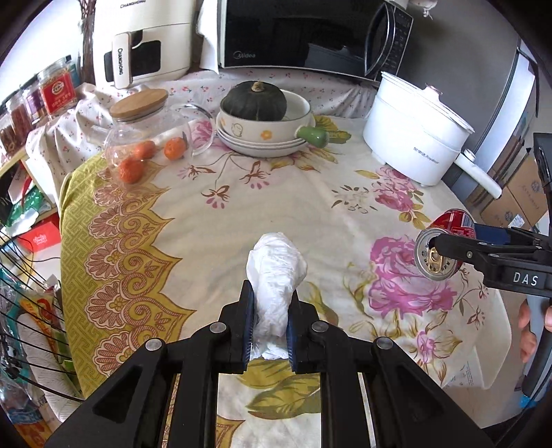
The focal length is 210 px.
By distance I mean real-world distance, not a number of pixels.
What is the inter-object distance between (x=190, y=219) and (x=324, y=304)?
18.3 centimetres

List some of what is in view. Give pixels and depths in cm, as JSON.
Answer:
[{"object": "crumpled white paper tissue", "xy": [276, 276], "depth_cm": 10.8}, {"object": "floral cream-and-yellow cloth", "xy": [276, 193], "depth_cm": 28.7}]

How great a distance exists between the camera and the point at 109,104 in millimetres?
268

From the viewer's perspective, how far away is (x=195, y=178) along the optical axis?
286mm

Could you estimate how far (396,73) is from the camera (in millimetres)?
363

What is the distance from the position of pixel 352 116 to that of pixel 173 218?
0.549 m

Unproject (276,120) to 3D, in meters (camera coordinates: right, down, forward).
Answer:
(0.009, -0.169, 0.287)

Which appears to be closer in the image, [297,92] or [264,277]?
[264,277]

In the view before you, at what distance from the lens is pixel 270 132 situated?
0.276 metres

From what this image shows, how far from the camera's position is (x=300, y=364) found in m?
0.061

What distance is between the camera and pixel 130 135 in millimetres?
204

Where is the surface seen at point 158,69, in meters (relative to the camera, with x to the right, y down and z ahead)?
(-0.222, -0.326, 0.282)

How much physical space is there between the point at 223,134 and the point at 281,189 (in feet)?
0.426

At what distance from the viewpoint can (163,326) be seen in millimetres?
173

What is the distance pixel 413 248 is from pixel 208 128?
0.400 metres

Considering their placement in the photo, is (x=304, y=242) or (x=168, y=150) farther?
(x=168, y=150)

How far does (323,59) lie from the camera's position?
12.78 inches

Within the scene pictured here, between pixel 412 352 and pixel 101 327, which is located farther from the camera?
pixel 412 352
